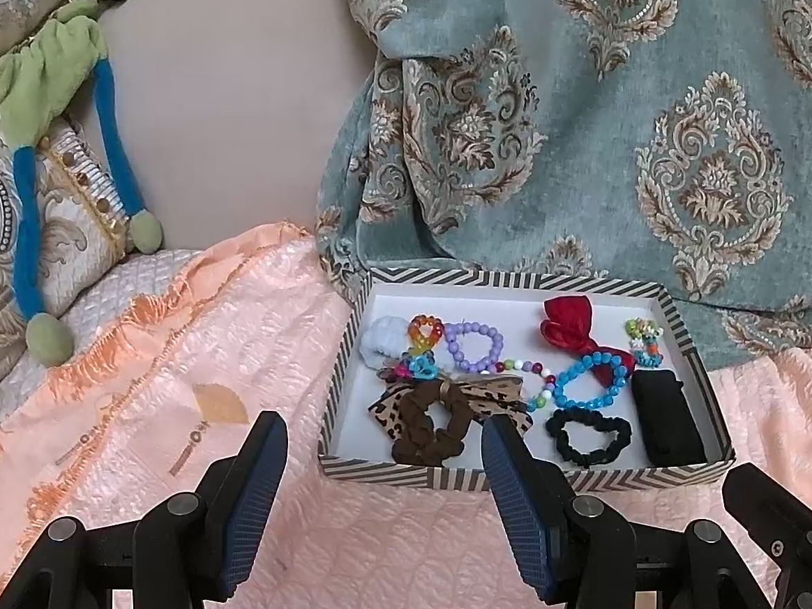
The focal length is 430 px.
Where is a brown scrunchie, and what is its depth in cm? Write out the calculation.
Position in the image: (424, 445)
Edge pixels: (400, 418), (468, 428)
Span in the image = √((468 - 400)² + (428 - 418)²) = 69 px
Real span ≈ 5.3 cm
Depth = focal length · real span / span in the image = 430 · 5.3 / 69 = 33.0 cm
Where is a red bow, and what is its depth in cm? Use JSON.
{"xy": [568, 322], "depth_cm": 38.7}
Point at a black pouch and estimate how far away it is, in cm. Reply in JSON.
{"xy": [672, 442], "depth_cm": 27.3}
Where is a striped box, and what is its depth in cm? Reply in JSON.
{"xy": [339, 467], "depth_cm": 29.5}
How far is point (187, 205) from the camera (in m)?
0.65
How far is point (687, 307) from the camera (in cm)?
41.0
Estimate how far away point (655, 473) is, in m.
0.25
